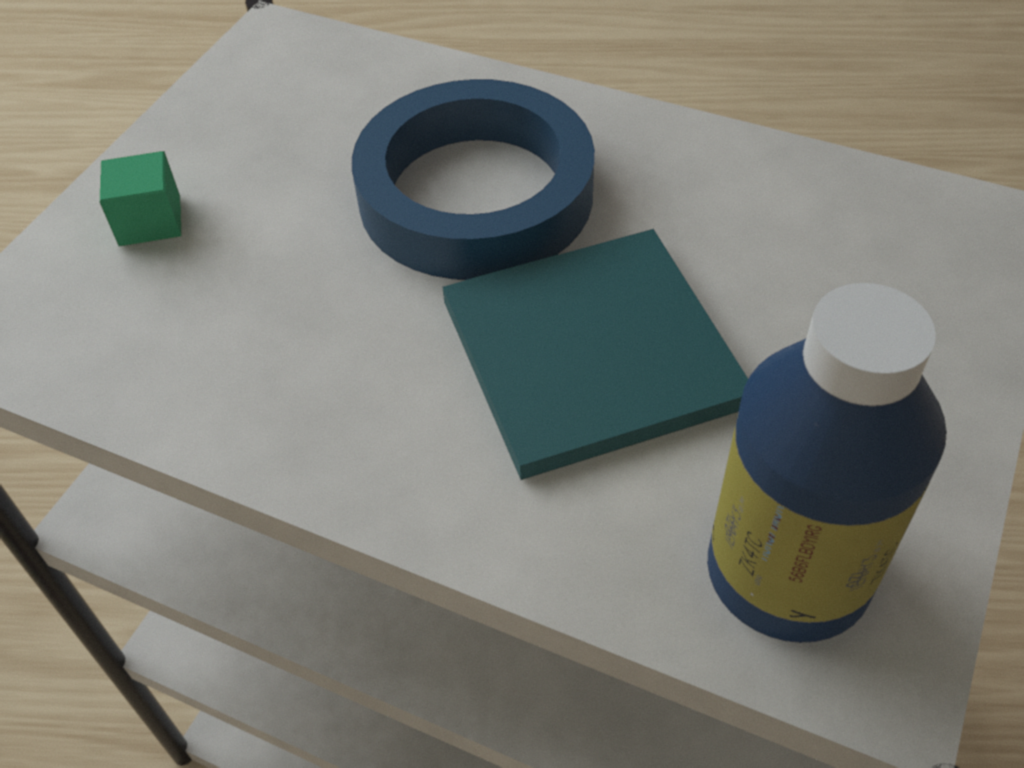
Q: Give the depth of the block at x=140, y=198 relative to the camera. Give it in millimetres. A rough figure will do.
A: Around 458 millimetres.
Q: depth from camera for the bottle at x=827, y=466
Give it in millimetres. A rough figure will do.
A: Around 285 millimetres.
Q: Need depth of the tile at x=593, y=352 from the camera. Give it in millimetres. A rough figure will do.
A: Around 419 millimetres.
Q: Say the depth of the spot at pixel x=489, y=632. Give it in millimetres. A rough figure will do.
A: Around 514 millimetres.
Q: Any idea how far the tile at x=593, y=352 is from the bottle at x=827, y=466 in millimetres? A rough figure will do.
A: Around 148 millimetres.
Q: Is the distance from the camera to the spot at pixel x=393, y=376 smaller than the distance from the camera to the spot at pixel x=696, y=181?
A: Yes.
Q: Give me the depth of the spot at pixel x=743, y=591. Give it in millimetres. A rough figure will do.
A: Around 345 millimetres.
